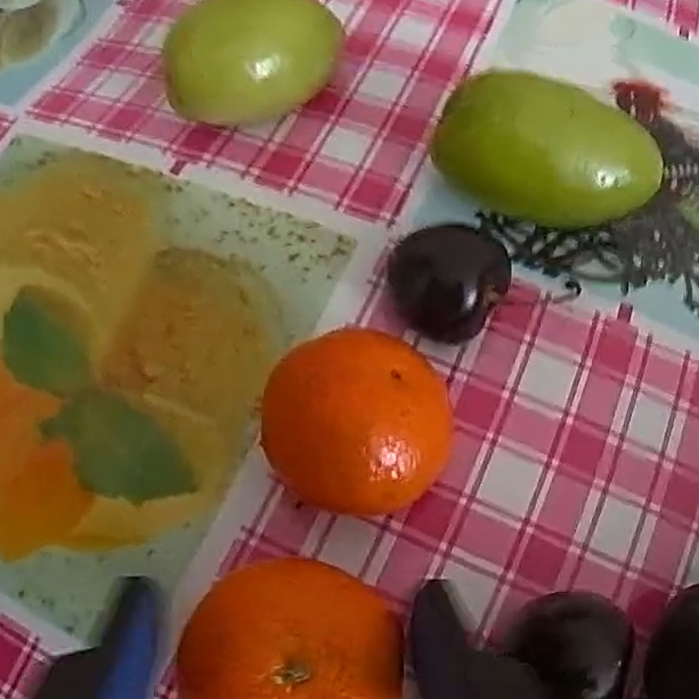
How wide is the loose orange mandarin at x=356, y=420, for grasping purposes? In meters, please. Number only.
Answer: 0.036
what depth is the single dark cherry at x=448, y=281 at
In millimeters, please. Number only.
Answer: 142
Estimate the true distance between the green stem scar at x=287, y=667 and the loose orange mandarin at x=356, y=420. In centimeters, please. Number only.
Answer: 4.4
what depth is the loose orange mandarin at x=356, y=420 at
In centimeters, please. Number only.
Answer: 12.3
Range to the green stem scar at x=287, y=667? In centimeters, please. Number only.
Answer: 10.5
